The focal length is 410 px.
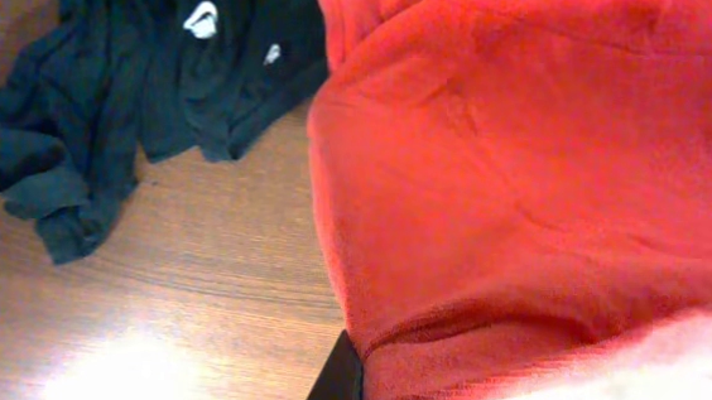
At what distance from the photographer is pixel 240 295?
0.383 meters

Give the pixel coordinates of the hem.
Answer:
[496, 353]

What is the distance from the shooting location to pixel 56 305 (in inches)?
15.18

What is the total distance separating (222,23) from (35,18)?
0.174 m

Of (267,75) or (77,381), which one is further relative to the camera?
(77,381)

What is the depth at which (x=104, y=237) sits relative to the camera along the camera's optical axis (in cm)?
37.9

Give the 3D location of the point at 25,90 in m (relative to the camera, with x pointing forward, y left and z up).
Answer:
(0.331, 0.260, 0.087)

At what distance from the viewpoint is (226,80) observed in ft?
1.142

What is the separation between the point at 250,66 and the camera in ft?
1.128

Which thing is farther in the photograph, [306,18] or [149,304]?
[149,304]

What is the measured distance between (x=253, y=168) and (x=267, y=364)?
18.4 centimetres

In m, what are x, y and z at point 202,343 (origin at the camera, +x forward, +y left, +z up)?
(0.387, 0.143, -0.135)

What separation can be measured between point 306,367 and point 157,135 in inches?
9.91

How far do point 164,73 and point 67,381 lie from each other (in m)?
0.301

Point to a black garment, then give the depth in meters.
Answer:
(119, 90), 0.352 meters

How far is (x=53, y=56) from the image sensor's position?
0.337 meters

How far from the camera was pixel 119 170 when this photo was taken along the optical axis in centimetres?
36.1

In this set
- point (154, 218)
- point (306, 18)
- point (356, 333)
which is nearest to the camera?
point (356, 333)

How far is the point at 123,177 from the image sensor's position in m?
0.364
